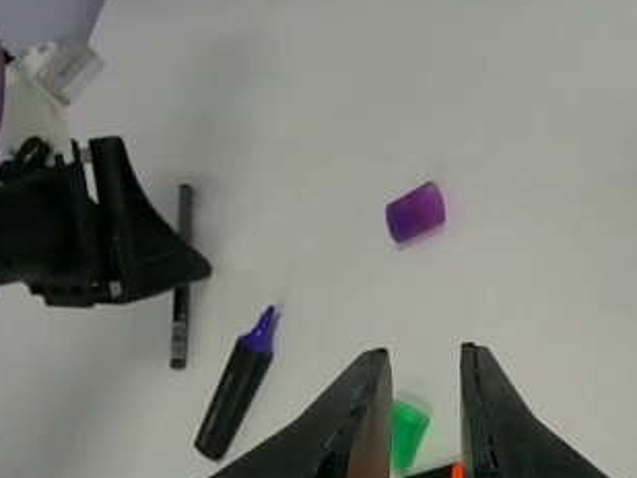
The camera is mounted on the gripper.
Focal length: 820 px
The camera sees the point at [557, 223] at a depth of 39.1 cm.
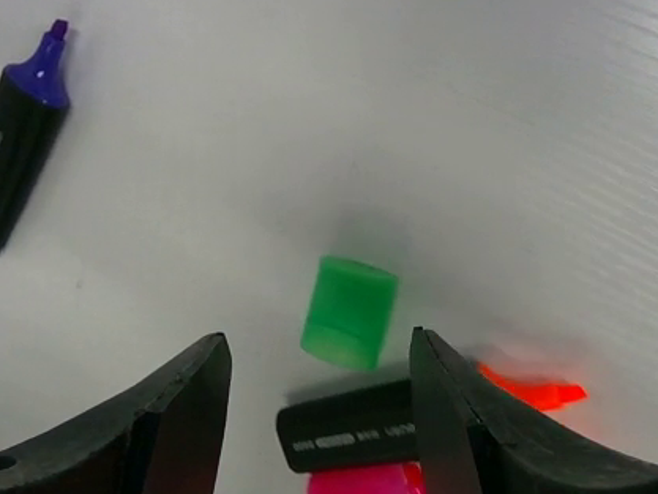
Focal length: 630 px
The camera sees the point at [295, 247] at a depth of 20.9 cm.
